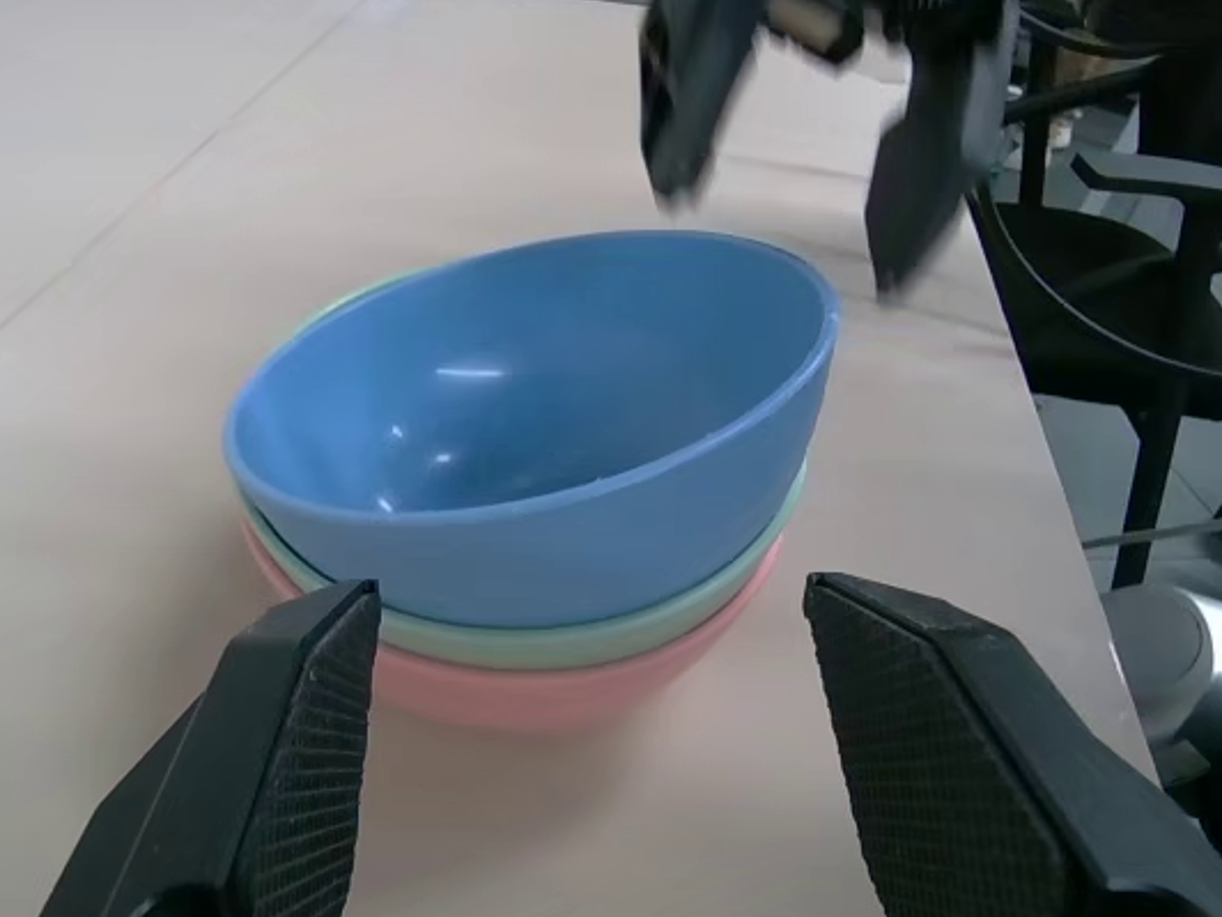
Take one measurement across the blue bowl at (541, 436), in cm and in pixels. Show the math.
Real size: about 11.4 cm
Edges: (248, 495), (823, 380)
Size in the image = sqrt((823 - 248)^2 + (495 - 380)^2) = 586 px
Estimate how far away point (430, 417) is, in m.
0.252
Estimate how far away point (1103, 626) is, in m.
0.246
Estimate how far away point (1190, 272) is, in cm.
88.8
